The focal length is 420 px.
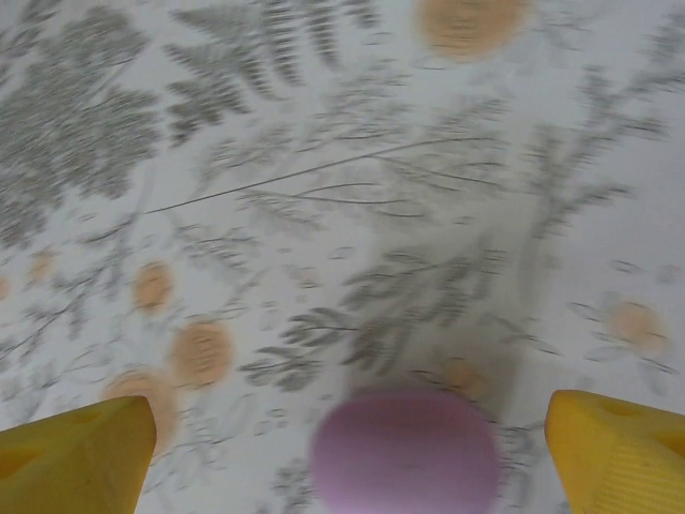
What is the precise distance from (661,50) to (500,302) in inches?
4.08

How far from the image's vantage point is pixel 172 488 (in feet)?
0.558

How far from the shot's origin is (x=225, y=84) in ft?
0.622

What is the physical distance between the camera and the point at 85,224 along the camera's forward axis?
20.1 centimetres

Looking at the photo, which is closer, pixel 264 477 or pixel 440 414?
pixel 440 414

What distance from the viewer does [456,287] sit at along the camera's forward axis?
151 mm

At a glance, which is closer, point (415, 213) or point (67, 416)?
point (67, 416)

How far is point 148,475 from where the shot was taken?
17.4 cm

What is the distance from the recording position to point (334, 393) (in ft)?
0.518

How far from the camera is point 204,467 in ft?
0.550

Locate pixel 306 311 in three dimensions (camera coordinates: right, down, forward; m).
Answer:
(-0.015, 0.021, 0.165)

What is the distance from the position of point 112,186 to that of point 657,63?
0.753 feet

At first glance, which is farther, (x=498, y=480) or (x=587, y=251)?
(x=587, y=251)

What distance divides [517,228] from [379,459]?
0.298 ft

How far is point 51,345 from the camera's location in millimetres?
196

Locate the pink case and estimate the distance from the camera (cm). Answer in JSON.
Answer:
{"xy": [405, 450], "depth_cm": 12.4}

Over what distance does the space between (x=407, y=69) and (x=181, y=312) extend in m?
0.139

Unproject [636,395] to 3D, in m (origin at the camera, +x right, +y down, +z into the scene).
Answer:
(0.093, 0.045, 0.132)
